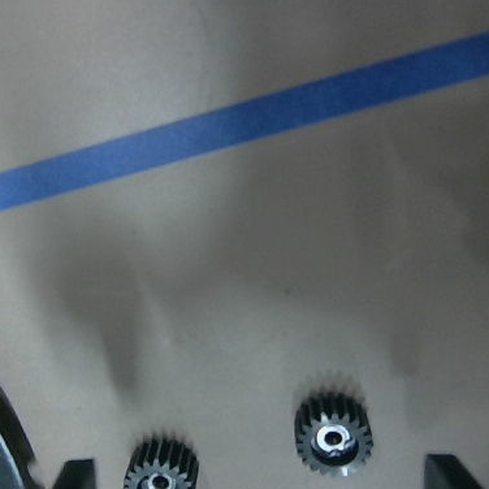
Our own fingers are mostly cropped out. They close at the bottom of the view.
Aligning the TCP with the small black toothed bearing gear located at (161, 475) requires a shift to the left.
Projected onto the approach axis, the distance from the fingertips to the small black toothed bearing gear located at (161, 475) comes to 22 mm.
